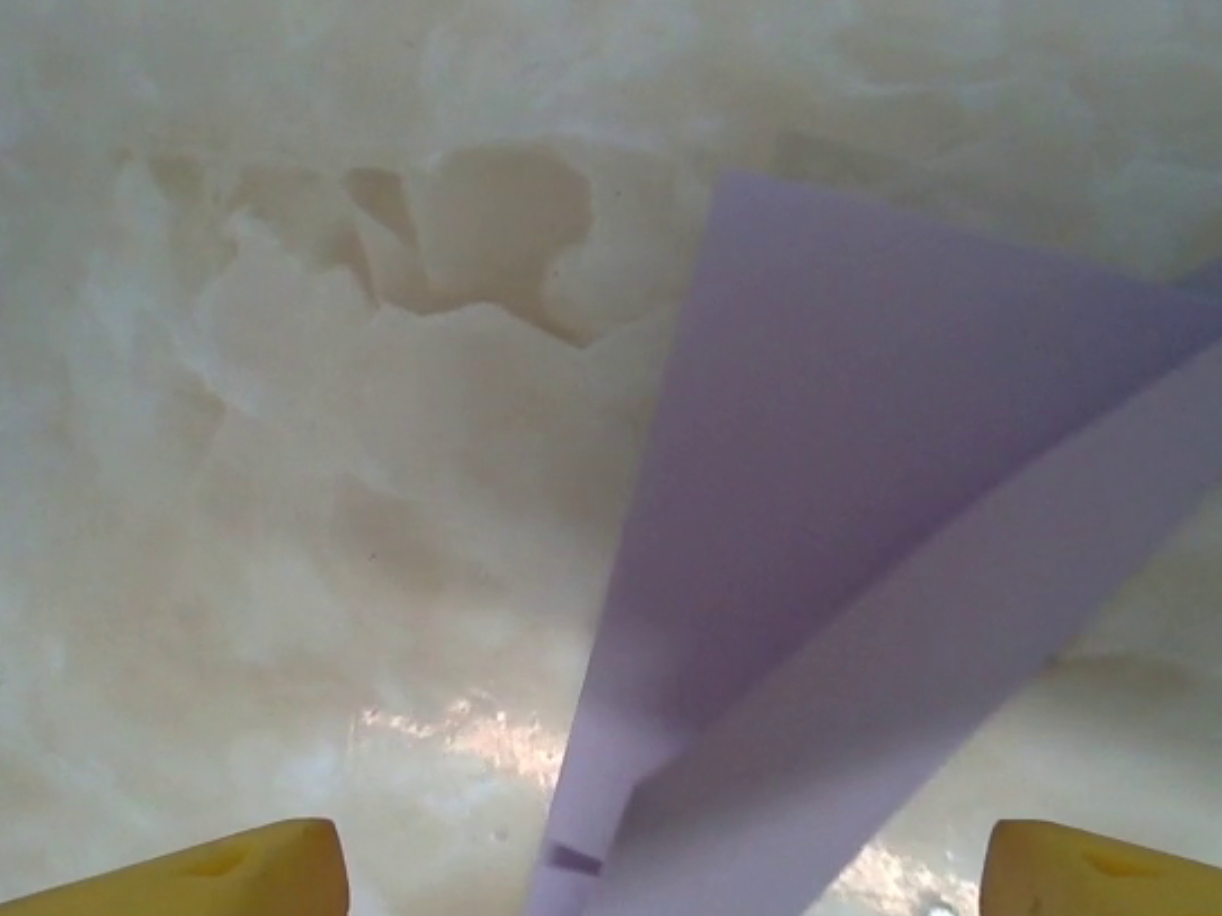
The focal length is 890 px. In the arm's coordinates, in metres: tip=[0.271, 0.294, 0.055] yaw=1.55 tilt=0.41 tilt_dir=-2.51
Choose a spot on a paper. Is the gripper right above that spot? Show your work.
Paper: at (932, 433)
Where the gripper would land: (734, 728)
Gap right in the image ≈ 0.027 m
Gap up in the image ≈ 0.046 m
Image right, in the arm's axes = (cos(yaw), sin(yaw)) = (cos(1.55), sin(1.55)) = (0.021, 1.000)
Image up, in the arm's axes = (-sin(yaw), cos(yaw)) = (-1.000, 0.021)
Move = gap right * image right + gap up * image up = 0.027 * (0.021, 1.000) + 0.046 * (-1.000, 0.021) = (-0.045, 0.028) m
Goal = tip + move = (0.271, 0.294) + (-0.045, 0.028) = (0.226, 0.322) m
Distance to move = sqrt((-0.045)^2 + 0.028^2) = 0.053 m
Lined up (within 0.02 m)? 0.053 >= 0.02, so no
